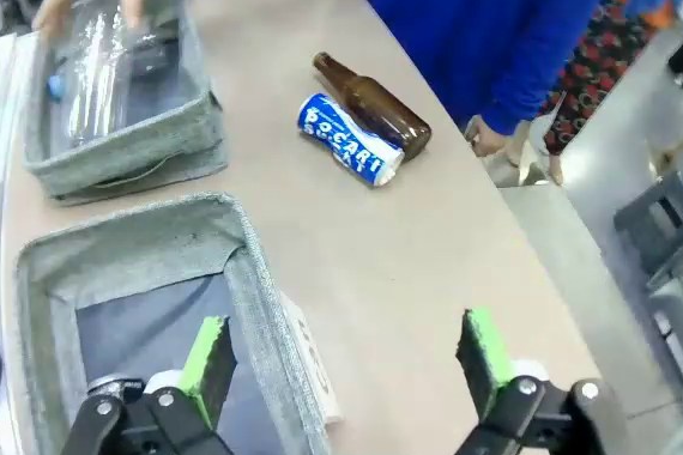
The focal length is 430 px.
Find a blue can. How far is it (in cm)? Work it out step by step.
Location: (360, 149)
Opposite edges: (302, 107), (395, 173)
Size in pixels = sqrt((395 - 302)^2 + (173 - 107)^2) = 114 px
Real size ≈ 13.1 cm
Distance = focal length * real size / size in pixels = 430 * 13.1 / 114 = 49.4 cm
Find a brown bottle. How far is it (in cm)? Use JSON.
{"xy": [370, 105], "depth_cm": 51.0}
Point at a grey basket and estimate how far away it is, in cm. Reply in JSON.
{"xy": [137, 250], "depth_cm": 38.8}
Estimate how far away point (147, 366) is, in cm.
34.6
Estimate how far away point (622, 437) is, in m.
0.069
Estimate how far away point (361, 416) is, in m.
0.353
